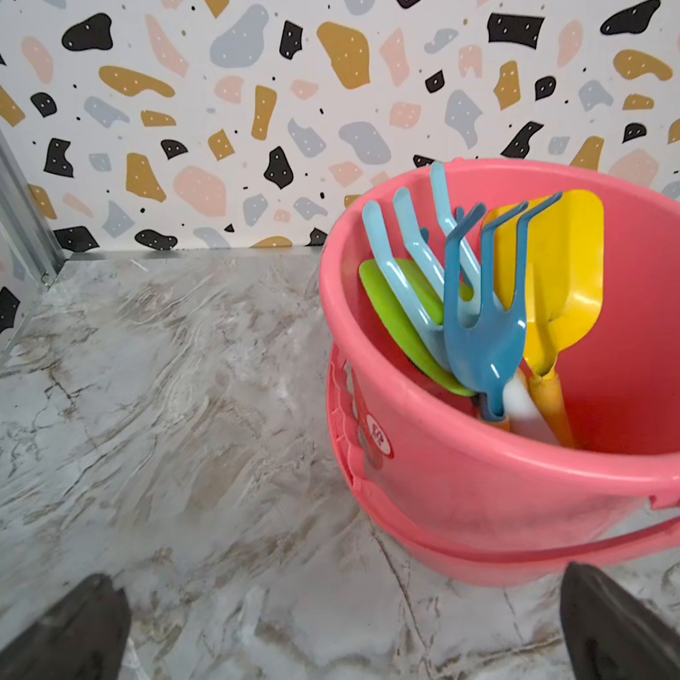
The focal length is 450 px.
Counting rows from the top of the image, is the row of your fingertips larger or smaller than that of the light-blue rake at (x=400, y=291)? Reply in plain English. The row number is larger for the fingertips.
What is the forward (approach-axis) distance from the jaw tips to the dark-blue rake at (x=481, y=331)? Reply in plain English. Looks like 13.8 centimeters.
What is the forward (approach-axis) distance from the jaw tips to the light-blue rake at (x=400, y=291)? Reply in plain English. Looks like 15.7 centimeters.
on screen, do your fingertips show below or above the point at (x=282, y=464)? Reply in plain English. In the picture, the fingertips are below the point at (x=282, y=464).
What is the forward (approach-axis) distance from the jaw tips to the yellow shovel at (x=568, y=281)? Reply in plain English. Looks like 16.1 centimeters.
